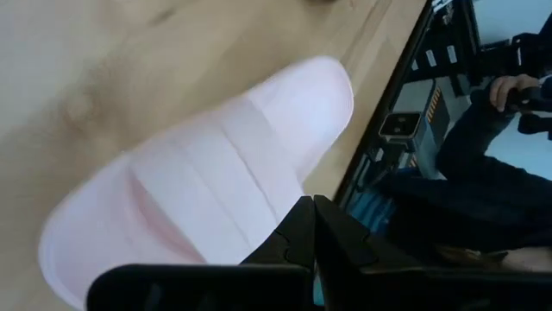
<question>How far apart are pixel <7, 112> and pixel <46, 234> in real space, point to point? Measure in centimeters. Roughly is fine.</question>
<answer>Around 6 centimeters</answer>
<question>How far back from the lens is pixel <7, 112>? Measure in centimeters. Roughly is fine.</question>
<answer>Around 13 centimeters</answer>
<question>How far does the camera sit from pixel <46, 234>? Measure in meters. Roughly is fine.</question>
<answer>Around 0.13 meters</answer>
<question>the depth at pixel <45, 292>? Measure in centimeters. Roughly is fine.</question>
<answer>Around 14 centimeters</answer>
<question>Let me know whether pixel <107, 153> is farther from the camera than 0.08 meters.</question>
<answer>Yes</answer>
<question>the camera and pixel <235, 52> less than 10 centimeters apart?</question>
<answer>No</answer>
